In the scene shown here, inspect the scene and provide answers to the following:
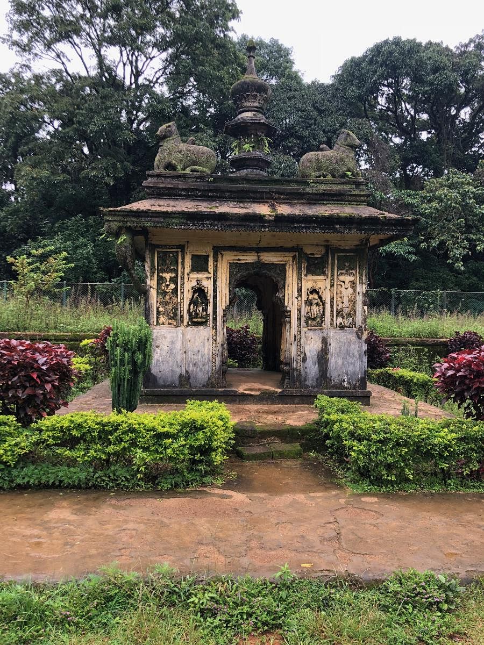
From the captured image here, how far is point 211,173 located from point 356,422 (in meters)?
5.14

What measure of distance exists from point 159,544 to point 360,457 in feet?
7.49

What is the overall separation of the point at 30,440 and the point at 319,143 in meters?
22.6

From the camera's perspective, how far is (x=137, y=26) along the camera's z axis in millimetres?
20266

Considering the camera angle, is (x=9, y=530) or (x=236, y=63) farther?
(x=236, y=63)

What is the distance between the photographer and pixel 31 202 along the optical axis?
2192 cm

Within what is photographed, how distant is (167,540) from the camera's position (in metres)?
3.40

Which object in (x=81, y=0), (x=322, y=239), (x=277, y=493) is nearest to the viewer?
(x=277, y=493)

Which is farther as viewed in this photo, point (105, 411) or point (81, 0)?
point (81, 0)

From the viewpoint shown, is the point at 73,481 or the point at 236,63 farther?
the point at 236,63

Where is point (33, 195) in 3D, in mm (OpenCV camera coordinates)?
(-9666, -5884, 21000)

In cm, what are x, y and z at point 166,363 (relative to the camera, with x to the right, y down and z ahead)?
(-121, 65, 726)

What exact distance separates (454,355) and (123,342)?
3872 mm

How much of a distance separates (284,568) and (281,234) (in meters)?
5.26

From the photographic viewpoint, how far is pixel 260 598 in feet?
8.97

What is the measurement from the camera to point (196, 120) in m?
21.8

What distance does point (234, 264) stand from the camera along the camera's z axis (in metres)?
7.45

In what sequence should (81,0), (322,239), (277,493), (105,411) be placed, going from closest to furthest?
(277,493)
(105,411)
(322,239)
(81,0)

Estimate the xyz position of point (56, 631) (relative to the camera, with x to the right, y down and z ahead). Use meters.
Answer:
(-1.03, 1.71, 2.51)

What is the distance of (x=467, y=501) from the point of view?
4.34 m

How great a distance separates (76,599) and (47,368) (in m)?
2.72

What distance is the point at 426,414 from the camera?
6609 millimetres

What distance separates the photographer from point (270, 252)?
7.45 metres
